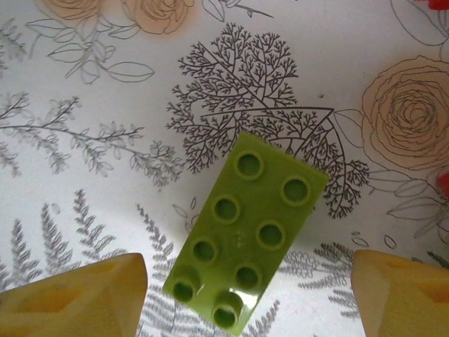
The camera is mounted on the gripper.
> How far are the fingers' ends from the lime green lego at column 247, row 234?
That's about 1.0cm.
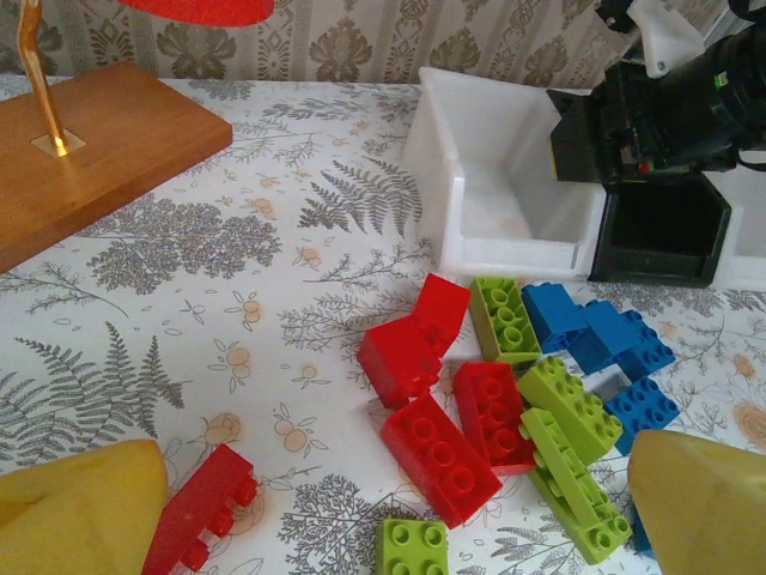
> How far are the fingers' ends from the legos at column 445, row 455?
That's about 16.8cm.
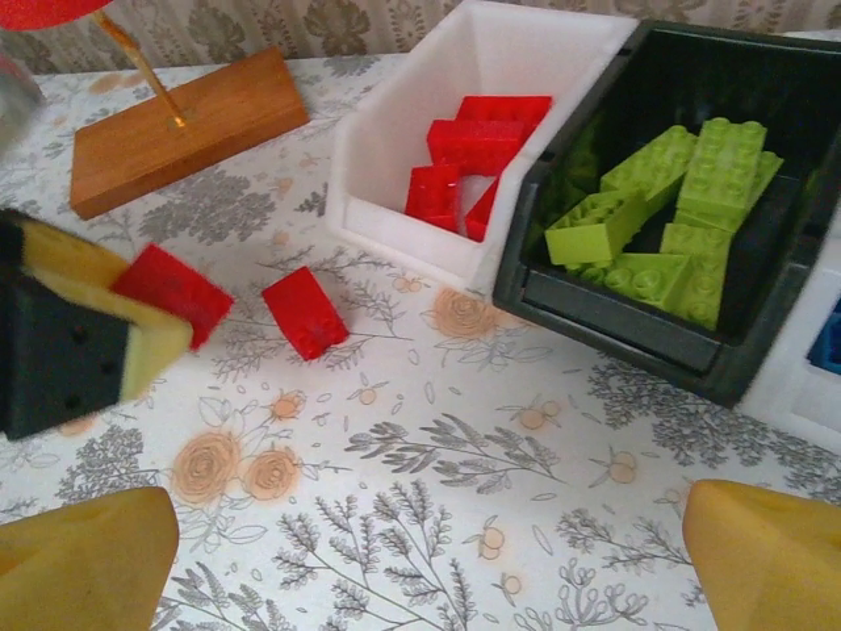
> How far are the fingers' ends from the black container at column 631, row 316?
That's about 16.9cm.
